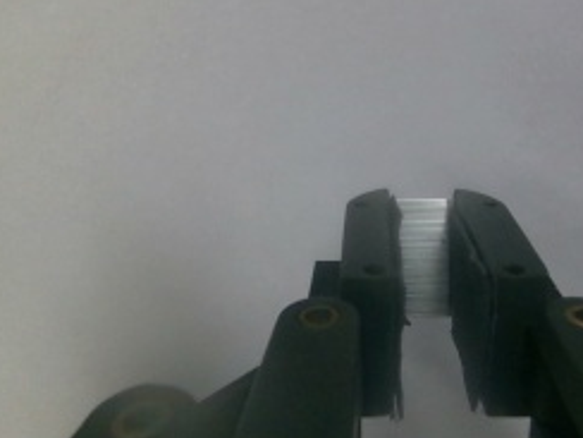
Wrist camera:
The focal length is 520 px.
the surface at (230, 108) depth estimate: 6.3 inches
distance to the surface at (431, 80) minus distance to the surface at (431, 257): 2.0 inches
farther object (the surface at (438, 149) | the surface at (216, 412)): the surface at (438, 149)
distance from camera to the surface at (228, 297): 5.6 inches
